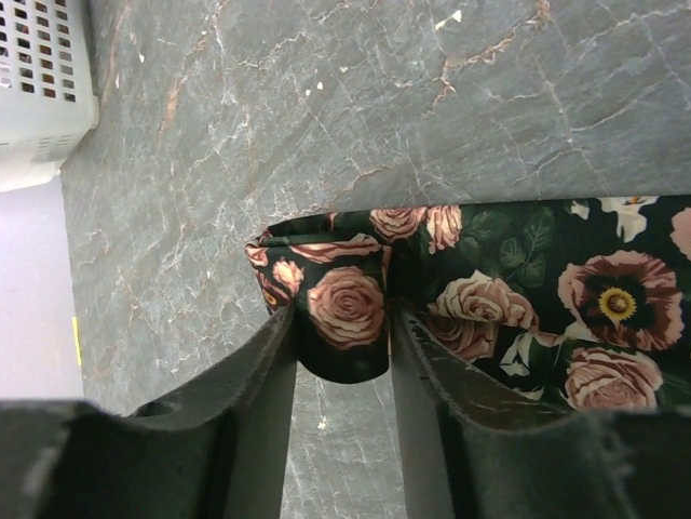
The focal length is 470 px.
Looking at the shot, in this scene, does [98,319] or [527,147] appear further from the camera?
[98,319]

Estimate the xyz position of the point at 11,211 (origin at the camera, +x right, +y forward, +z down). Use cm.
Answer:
(-35.6, 49.6, -5.1)

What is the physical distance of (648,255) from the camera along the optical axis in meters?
0.091

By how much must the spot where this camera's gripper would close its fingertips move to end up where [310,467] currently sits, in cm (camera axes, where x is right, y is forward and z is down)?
(-1.4, 4.6, 6.8)

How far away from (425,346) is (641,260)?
0.048m

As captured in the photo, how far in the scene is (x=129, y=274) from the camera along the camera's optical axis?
0.339 meters

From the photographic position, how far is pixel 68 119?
349 millimetres

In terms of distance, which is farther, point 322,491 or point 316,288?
point 322,491

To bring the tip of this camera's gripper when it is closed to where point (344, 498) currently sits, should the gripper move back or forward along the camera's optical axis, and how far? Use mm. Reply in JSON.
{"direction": "forward", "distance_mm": 30}

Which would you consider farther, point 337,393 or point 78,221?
point 78,221

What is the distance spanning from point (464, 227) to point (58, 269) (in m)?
0.530

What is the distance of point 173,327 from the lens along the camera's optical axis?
289 millimetres

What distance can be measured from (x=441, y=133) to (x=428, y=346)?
0.066m

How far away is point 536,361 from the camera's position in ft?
0.367

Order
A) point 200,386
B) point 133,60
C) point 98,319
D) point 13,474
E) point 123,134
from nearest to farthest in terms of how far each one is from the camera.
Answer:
point 13,474, point 200,386, point 133,60, point 123,134, point 98,319

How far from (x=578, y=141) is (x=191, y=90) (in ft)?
0.684

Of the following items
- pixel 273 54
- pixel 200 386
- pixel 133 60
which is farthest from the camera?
pixel 133 60

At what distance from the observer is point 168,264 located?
0.941 ft

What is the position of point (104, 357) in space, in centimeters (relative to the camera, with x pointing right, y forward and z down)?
(-20.6, 39.9, 8.3)

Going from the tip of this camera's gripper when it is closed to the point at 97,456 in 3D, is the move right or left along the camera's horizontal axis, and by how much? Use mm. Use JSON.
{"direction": "left", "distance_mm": 18}

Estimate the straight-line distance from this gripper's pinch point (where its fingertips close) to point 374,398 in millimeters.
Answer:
36

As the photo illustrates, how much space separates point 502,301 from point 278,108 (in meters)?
0.129

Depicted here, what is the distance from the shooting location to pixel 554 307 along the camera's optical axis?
0.106m

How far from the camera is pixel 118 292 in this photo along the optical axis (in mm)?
360

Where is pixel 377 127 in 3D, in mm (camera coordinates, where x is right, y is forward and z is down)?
(11, 157, -44)

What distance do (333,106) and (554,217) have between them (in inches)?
3.82

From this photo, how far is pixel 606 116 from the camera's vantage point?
0.347 ft
